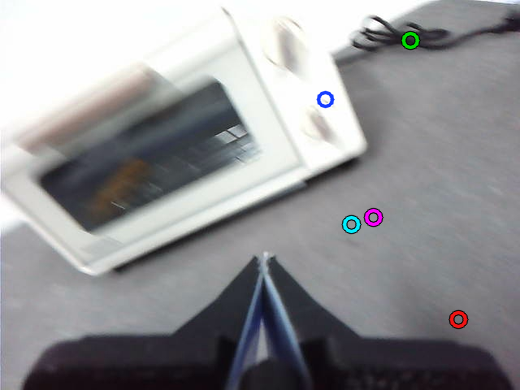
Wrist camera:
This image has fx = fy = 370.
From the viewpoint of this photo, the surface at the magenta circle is 334 mm away.
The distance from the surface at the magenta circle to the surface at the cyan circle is 20 mm.
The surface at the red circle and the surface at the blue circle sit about 211 mm from each other.
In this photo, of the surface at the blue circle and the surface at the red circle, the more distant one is the surface at the blue circle.
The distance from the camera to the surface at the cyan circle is 338 mm.
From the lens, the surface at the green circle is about 576 mm away.
